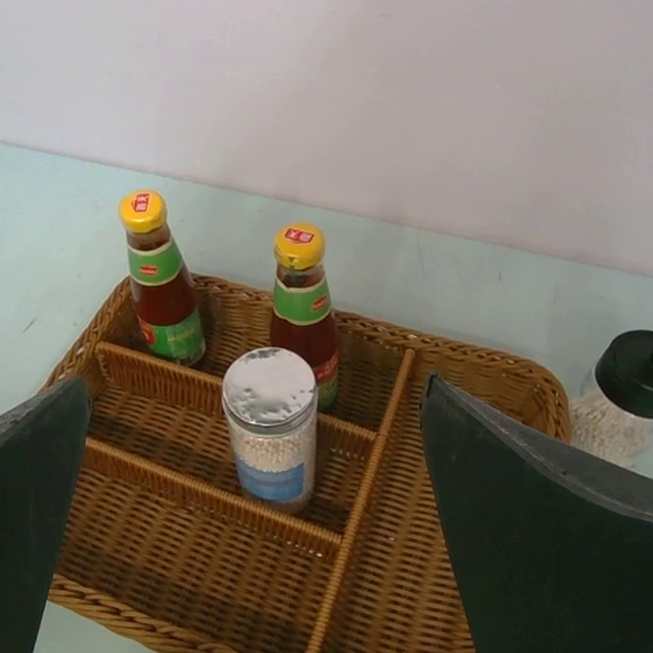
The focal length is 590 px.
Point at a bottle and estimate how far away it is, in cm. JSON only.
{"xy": [162, 291], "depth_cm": 45.5}
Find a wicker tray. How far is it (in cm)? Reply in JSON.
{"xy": [203, 572], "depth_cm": 43.8}
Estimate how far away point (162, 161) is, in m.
0.742
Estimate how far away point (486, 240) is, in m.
0.643
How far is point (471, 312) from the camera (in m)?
0.581
